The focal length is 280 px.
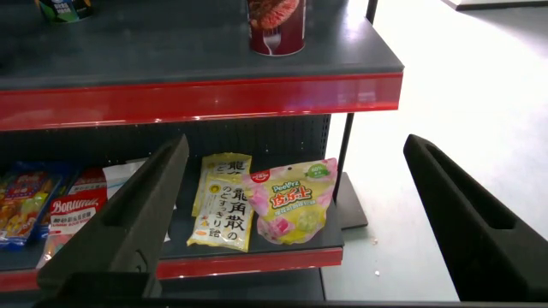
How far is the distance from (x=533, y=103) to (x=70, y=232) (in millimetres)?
2584

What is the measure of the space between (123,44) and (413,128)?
1728mm

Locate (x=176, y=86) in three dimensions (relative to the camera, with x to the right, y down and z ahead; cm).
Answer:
(-9.9, -6.8, 28.9)

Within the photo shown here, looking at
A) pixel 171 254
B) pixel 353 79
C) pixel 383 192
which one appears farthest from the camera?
pixel 383 192

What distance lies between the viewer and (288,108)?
1.007 ft

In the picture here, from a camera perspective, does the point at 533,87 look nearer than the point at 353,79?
No

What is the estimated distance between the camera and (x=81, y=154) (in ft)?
2.487

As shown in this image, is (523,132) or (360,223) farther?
(523,132)

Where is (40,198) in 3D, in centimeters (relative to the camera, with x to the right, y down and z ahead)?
(-55.0, 10.8, 66.5)

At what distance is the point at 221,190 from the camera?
2.267ft

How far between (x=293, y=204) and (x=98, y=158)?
56.8cm

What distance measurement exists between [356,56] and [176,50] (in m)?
0.212

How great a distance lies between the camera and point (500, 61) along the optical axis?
7.390ft

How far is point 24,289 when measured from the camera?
23.52 inches

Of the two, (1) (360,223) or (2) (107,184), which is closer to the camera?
(2) (107,184)

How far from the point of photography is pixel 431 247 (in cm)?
120.6

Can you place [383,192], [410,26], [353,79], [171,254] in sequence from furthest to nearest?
1. [410,26]
2. [383,192]
3. [171,254]
4. [353,79]

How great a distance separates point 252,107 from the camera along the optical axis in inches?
11.93

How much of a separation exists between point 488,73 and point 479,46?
0.423m

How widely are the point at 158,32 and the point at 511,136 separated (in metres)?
2.049

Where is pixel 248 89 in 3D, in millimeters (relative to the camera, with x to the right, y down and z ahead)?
(-26, -67, 296)

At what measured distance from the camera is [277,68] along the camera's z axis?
11.92 inches

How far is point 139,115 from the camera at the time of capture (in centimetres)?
29.7
